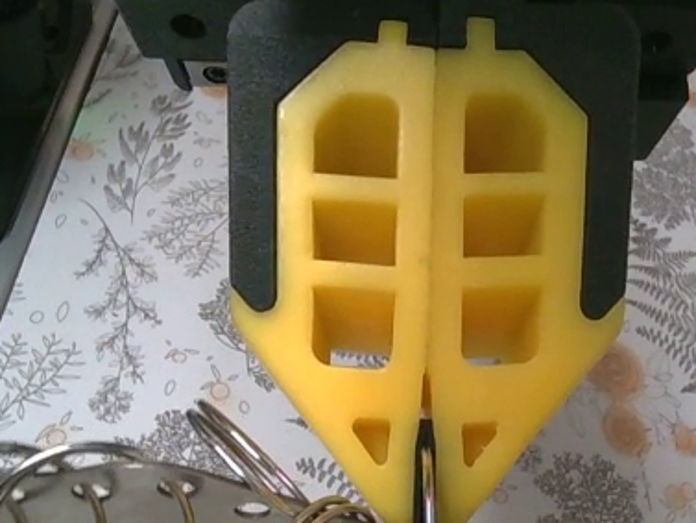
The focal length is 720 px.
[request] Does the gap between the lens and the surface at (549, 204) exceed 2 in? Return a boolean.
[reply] True
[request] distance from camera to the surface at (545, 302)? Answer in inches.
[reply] The surface at (545, 302) sits 3.6 in from the camera.
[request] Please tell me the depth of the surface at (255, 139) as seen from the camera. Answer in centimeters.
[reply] The surface at (255, 139) is at a depth of 9.3 cm.
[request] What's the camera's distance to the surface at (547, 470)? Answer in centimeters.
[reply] The surface at (547, 470) lies at roughly 35.4 cm from the camera.
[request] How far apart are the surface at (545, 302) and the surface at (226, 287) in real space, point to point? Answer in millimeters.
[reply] The surface at (545, 302) and the surface at (226, 287) sit about 303 mm from each other.
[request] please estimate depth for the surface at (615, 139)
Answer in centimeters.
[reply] The distance between the lens and the surface at (615, 139) is 9.0 cm.
